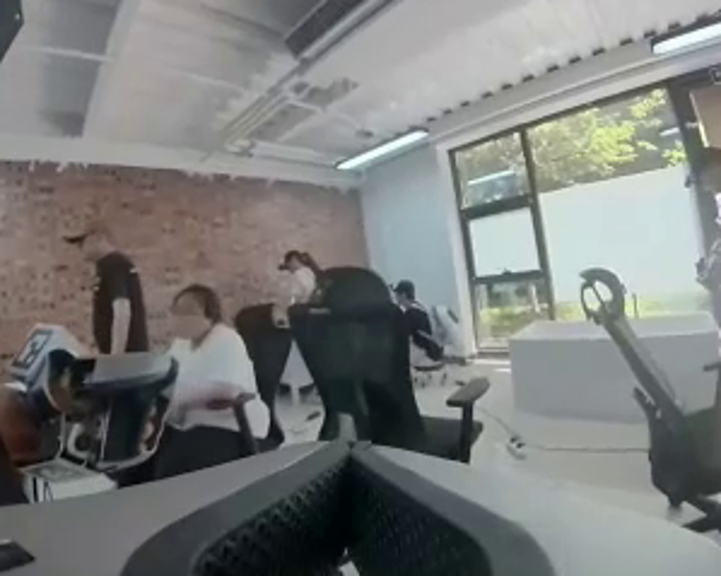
How big is the depth gap between the spot at (420,220) and the spot at (587,128)?
6.0 feet
Compared with the spot at (606,109), is the spot at (112,51) closer to the camera?
yes
Please determine how far apart the spot at (628,480) and the spot at (587,128) are.
16.1 feet
depth from camera for the spot at (628,480)
6.9 feet
How distant is the spot at (606,109) from the spot at (420,220)?
11.9 feet
